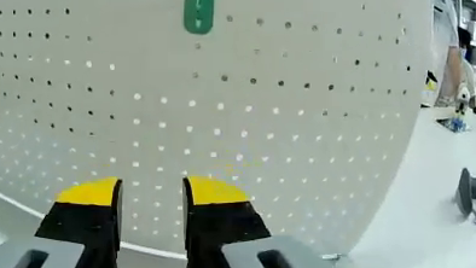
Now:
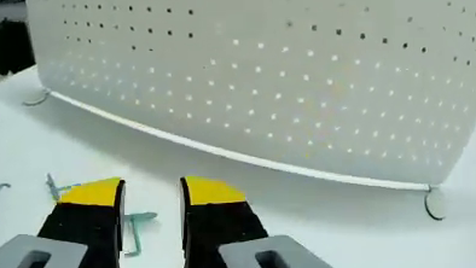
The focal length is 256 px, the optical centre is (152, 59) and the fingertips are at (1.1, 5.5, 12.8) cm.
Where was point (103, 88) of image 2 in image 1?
[13, 171]
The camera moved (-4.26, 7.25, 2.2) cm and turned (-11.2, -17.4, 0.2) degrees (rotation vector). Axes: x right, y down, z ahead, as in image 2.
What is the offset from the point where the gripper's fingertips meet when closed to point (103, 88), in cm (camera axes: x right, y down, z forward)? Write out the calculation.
In image 1: (13, 171)
Lens distortion: too large to triangulate
Depth by eye: about 38.0 cm
Right of the camera: about -7.4 cm
Down from the camera: about 4.4 cm
From the fingertips = (right, down, depth) - fingertips = (-7.4, 4.4, 38.0) - (1.1, 5.5, 12.8) = (-8.5, -1.1, 25.2) cm
Would the fingertips close on that exact spot? no
